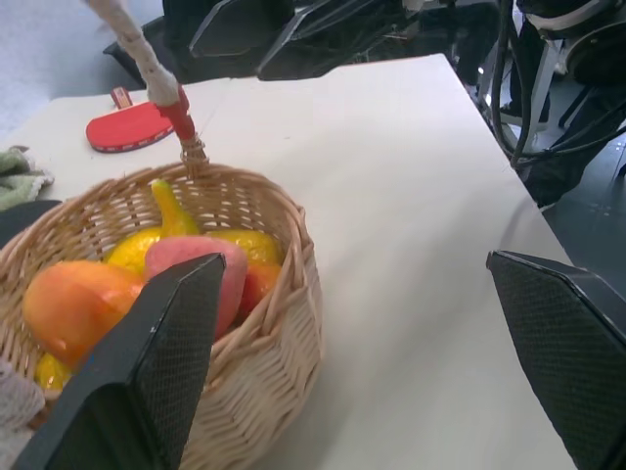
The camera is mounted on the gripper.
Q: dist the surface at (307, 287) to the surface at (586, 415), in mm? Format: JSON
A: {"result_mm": 147}
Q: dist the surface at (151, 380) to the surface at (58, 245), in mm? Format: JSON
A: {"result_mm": 255}
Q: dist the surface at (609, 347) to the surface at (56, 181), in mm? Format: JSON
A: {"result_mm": 611}
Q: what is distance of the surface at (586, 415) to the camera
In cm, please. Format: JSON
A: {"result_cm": 7}
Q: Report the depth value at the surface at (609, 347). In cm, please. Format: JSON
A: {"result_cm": 6}
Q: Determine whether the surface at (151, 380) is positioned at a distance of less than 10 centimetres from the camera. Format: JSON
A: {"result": true}
